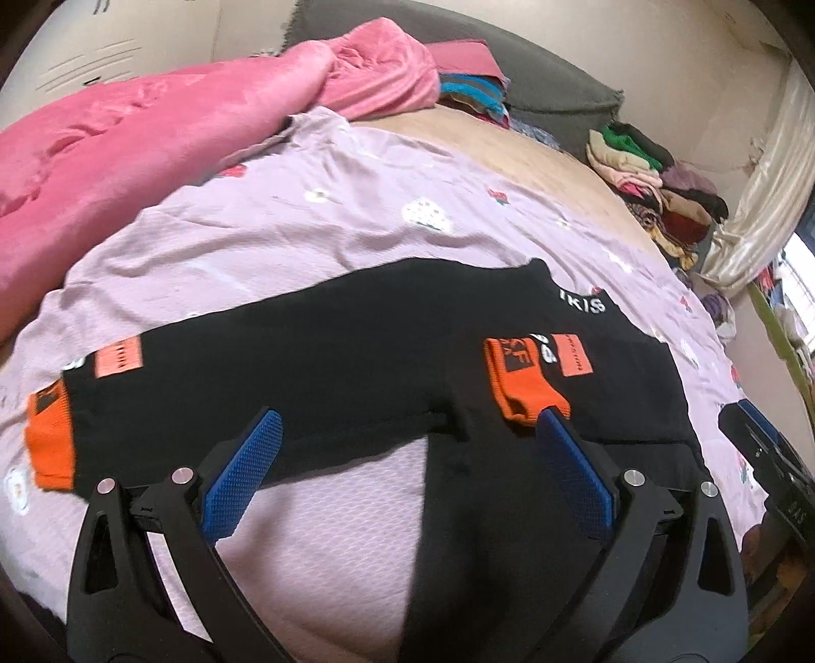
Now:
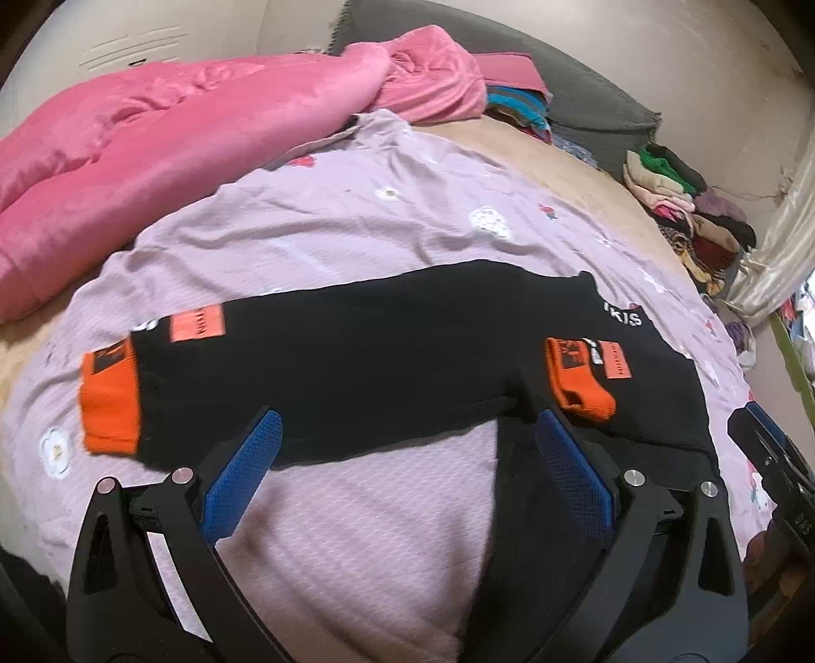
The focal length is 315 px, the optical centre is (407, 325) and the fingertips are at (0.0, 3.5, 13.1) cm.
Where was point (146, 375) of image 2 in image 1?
[77, 414]
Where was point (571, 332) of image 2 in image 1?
[518, 328]
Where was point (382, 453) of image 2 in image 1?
[292, 483]
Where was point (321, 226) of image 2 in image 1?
[238, 241]
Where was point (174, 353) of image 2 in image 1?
[101, 388]
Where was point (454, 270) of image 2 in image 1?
[375, 273]
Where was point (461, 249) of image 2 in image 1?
[389, 248]
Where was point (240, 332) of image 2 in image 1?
[157, 362]
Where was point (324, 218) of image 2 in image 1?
[241, 231]
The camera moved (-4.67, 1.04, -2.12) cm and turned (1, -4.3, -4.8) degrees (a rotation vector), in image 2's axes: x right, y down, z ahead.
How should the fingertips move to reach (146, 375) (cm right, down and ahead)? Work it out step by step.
Match in image 1: (77, 414)
Lens distortion: too large to triangulate
Estimated depth ≈ 15.1 cm
Right of the camera ≈ -17.1 cm
Down from the camera ≈ 3.3 cm
From the fingertips = (right, down, depth) − fingertips = (-17.1, 3.3, 15.1) − (0.0, 3.5, 13.1) = (-17.1, -0.2, 2.0) cm
Between the fingers? no
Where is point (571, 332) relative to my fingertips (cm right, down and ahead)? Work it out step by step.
Match in image 1: (518, 328)
Lens distortion: too large to triangulate
Estimated depth ≈ 29.4 cm
Right of the camera ≈ 17.1 cm
Down from the camera ≈ 0.7 cm
From the fingertips = (right, down, depth) − fingertips = (17.1, 0.7, 29.4) − (0.0, 3.5, 13.1) = (17.1, -2.8, 16.3) cm
Between the fingers? no
